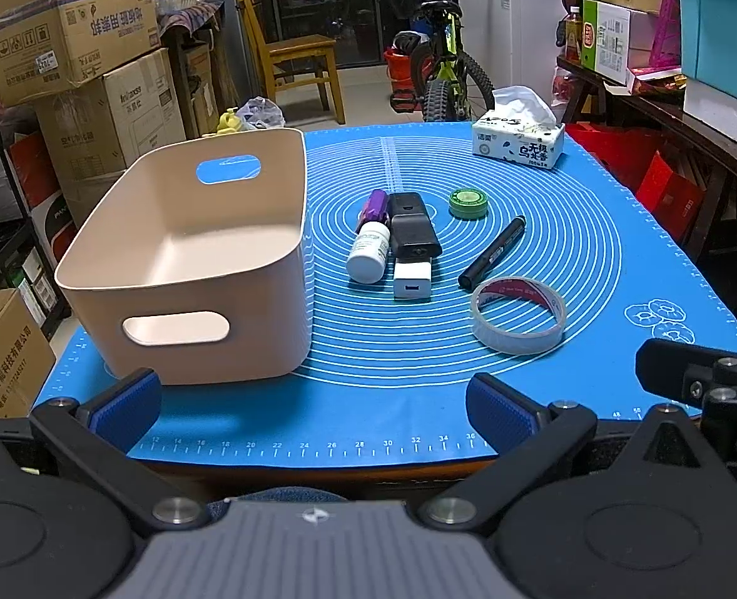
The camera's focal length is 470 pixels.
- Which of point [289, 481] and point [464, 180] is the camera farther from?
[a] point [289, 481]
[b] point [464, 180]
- b
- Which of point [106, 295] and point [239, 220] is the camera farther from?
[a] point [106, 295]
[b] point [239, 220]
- b
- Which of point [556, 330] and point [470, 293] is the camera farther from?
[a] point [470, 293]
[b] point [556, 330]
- a
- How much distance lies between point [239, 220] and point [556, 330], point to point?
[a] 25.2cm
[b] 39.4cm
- b
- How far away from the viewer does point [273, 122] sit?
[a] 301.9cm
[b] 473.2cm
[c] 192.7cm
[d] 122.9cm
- c
